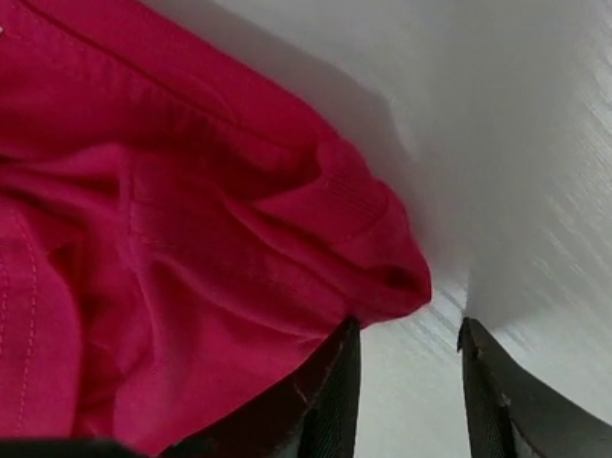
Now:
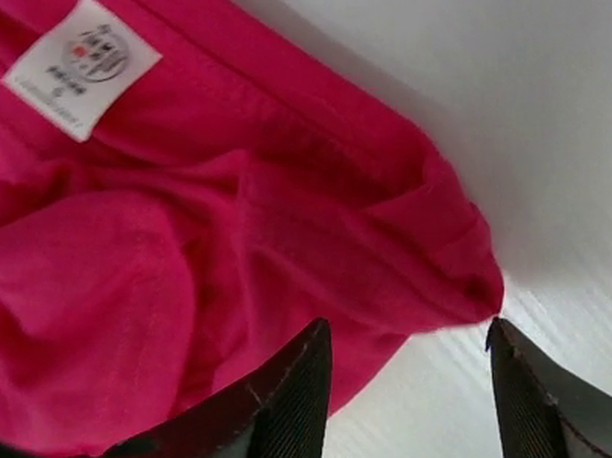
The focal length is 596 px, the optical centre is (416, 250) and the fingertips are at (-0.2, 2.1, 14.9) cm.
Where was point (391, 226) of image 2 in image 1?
[291, 220]
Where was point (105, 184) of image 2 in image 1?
out of view
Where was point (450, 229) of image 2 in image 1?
[358, 220]
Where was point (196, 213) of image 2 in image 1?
[65, 215]
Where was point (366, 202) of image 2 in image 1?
[261, 193]
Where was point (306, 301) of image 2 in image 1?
[212, 307]
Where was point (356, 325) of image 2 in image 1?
[269, 330]
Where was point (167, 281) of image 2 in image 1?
[43, 293]
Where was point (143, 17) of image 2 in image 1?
out of view
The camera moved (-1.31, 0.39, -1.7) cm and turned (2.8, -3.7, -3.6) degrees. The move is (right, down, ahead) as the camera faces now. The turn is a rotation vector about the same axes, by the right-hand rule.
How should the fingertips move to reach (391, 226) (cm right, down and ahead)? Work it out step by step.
Match in image 1: (291, 220)
Lens distortion: small
Corrected for the turn = (291, 220) rotated by (-2.8, 3.7, 3.6) degrees = (332, 243)
Parallax in x = 332 − 391 = -59 px
Pixels from centre = 332 − 416 = -84 px
Depth = (focal length × move right − pixels from centre × move ahead) ÷ parallax = (596 × (-1.31) − (-84) × (-1.7)) ÷ (-59) = (-780.76 − 142.8) ÷ (-59) = -923.56 ÷ (-59) = 15.7 cm
Right of the camera = (x − centre x) × depth ÷ focal length = (391 − 416) × 15.7 ÷ 596 = -0.7 cm
Down from the camera = (y − centre y) × depth ÷ focal length = (226 − 250) × 15.7 ÷ 596 = -0.6 cm
Offset = (right, down, depth) − fingertips = (-0.7, -0.6, 15.7) − (-0.2, 2.1, 14.9) = (-0.5, -2.7, 0.8) cm
If I closed now, would that point be between the fingertips? no
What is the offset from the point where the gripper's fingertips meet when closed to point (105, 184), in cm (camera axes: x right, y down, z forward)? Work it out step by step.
Match in image 1: out of view, so can't triangulate
Estimated depth ≈ 16.6 cm
Right of the camera = (x − centre x) × depth ÷ focal length = (105 − 416) × 16.6 ÷ 596 = -8.7 cm
Down from the camera = (y − centre y) × depth ÷ focal length = (184 − 250) × 16.6 ÷ 596 = -1.8 cm
Offset = (right, down, depth) − fingertips = (-8.7, -1.8, 16.6) − (-0.2, 2.1, 14.9) = (-8.5, -3.9, 1.7) cm
If I closed now, would that point be between the fingertips? no
